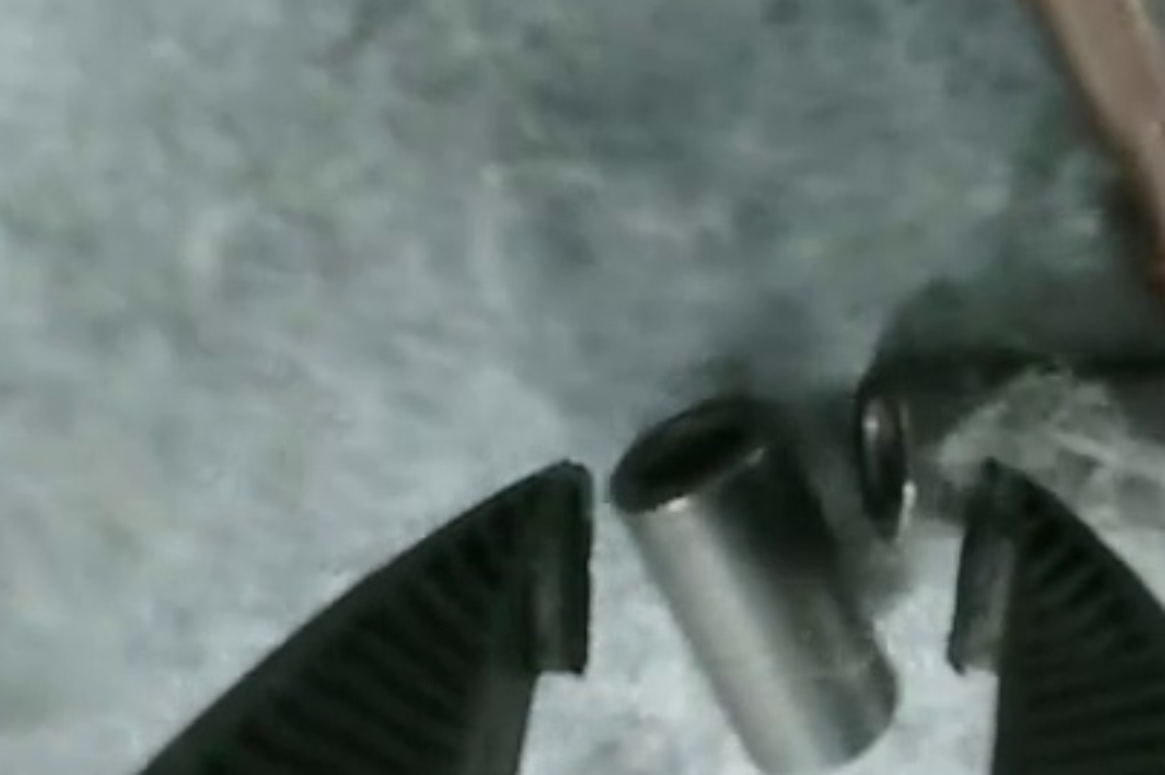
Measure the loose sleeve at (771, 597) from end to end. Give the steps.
Actual span ~ 3.9 cm
Endpoints: (680, 415), (852, 759)
Span in pixels = sqrt((852 - 680)**2 + (759 - 415)**2) = 385 px
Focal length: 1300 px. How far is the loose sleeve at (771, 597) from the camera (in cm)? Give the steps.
Distance = focal length * actual span / span in pixels = 1300 * 3.9 / 385 = 13.2 cm
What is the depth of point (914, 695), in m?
0.137
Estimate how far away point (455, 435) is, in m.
0.121
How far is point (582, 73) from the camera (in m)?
0.111
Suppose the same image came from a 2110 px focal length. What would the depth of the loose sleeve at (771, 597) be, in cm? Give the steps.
Distance = focal length * actual span / span in pixels = 2110 * 3.9 / 385 = 21.4 cm
